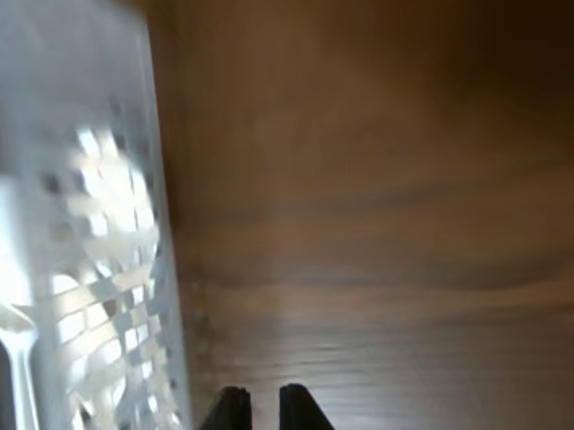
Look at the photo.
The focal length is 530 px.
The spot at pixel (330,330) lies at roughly 8.2 inches from the camera.
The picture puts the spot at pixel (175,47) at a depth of 8.5 inches.
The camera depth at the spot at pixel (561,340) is 7.4 inches.
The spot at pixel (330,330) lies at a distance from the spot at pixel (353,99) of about 3.5 inches.
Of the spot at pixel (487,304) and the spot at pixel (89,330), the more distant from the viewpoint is the spot at pixel (89,330).
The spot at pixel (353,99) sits 7.9 inches from the camera.
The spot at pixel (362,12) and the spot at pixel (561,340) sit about 5.4 inches from each other.
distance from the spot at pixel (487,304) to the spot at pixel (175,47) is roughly 6.2 inches
